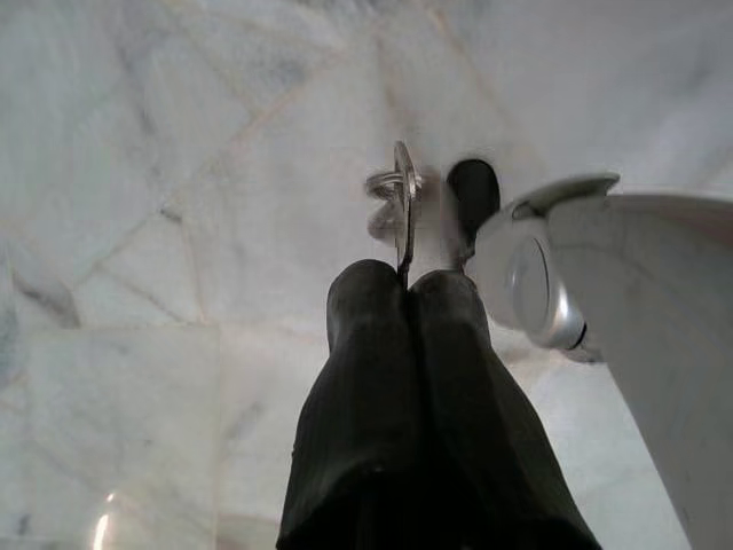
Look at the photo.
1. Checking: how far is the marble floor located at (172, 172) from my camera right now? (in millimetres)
About 641 millimeters.
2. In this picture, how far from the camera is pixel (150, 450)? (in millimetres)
About 744 millimeters.
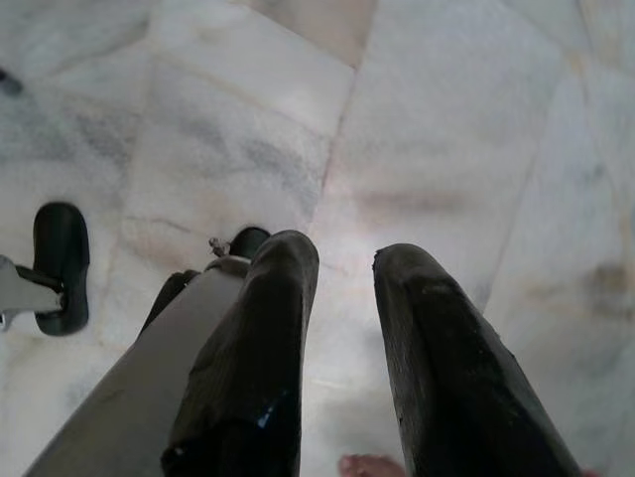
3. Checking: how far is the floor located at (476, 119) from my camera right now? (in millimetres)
About 634 millimeters.
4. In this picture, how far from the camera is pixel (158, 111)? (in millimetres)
About 594 millimeters.
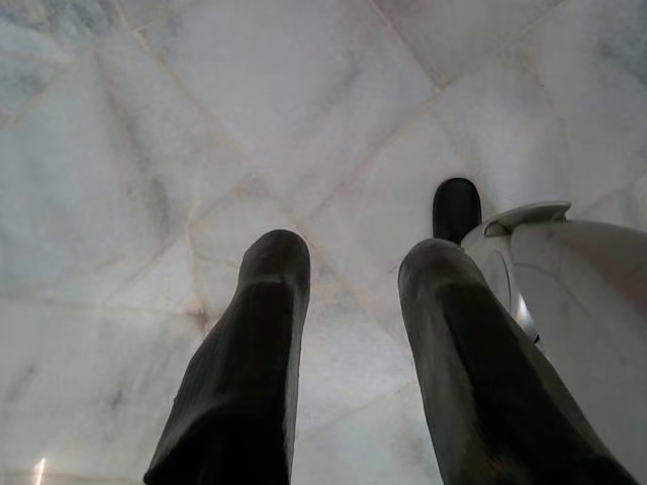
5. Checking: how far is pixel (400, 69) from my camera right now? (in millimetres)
About 602 millimeters.
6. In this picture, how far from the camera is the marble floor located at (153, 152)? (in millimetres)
About 639 millimeters.
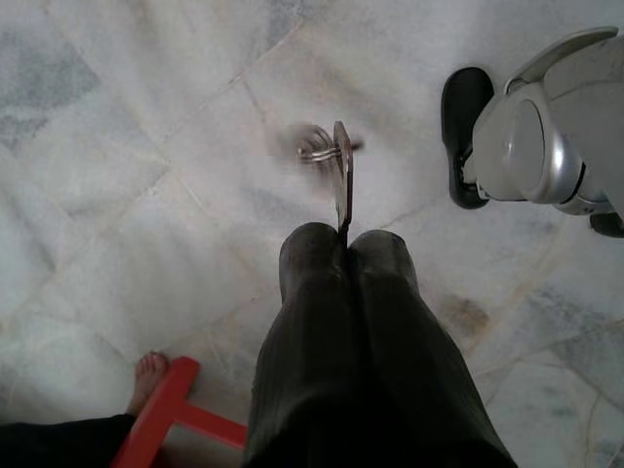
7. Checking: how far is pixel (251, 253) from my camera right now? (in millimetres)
About 723 millimeters.
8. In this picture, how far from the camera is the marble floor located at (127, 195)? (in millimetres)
About 744 millimeters.
